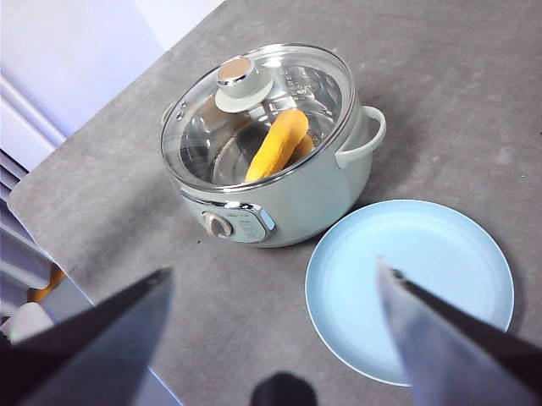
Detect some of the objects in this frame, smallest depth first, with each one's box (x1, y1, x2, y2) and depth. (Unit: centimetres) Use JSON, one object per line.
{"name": "light blue plate", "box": [306, 200, 514, 386], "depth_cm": 41.3}
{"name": "yellow corn cob", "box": [245, 109, 308, 182], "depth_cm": 49.0}
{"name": "yellow corn cob", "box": [285, 134, 314, 167], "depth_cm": 51.1}
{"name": "glass pot lid", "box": [161, 44, 355, 191], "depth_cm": 51.5}

